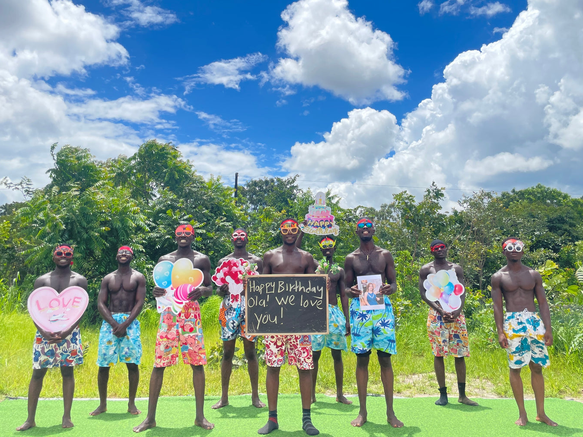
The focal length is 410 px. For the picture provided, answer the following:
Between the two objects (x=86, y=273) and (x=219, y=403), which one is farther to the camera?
(x=86, y=273)

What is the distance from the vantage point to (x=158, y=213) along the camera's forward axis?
1676cm

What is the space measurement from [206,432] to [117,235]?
1010cm

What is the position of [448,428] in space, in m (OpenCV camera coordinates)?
(1.91, 2.56, 4.94)

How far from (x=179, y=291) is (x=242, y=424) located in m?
1.85

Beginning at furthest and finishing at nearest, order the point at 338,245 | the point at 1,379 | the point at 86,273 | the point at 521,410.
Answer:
the point at 338,245 → the point at 86,273 → the point at 1,379 → the point at 521,410

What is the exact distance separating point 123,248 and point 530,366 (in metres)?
5.47

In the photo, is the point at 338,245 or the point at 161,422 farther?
the point at 338,245

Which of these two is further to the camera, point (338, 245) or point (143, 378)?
point (338, 245)

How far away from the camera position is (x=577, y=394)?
663 cm

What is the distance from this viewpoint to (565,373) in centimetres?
729

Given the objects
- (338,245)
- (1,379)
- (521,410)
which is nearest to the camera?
(521,410)

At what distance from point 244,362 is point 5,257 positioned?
36.9 ft

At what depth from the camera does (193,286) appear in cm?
510

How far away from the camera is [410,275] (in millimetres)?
12062

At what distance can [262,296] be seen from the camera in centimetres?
479

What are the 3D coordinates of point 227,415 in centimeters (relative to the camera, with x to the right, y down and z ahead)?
(-85, 265, 544)

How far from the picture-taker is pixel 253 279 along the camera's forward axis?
190 inches

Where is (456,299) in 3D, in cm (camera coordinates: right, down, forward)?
(234, 116, 575)

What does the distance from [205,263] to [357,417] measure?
2.73 meters

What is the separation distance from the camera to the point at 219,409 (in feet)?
18.8

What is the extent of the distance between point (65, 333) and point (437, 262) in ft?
16.7

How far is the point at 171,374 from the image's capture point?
298 inches
